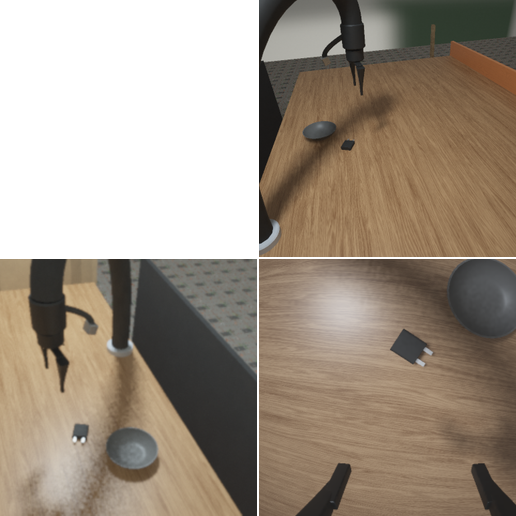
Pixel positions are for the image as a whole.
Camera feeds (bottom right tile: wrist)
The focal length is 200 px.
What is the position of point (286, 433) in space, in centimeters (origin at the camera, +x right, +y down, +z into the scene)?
(-22.4, 9.5, 38.2)

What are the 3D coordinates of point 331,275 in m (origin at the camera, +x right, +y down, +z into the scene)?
(-0.102, -0.191, 0.291)

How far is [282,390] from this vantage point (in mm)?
356

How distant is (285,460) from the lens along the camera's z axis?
405 millimetres

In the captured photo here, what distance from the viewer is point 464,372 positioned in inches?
12.24

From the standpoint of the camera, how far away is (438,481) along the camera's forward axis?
376mm

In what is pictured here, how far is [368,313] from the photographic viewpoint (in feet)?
0.992

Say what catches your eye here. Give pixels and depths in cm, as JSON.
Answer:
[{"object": "charger", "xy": [409, 347], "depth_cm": 29.6}, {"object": "bowl", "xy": [486, 297], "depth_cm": 26.9}]

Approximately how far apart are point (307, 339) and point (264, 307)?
0.128 m

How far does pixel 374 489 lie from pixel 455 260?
1.579 ft

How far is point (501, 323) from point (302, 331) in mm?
341

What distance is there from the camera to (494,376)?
306 millimetres

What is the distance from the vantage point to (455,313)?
10.27 inches

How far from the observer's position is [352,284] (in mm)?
292
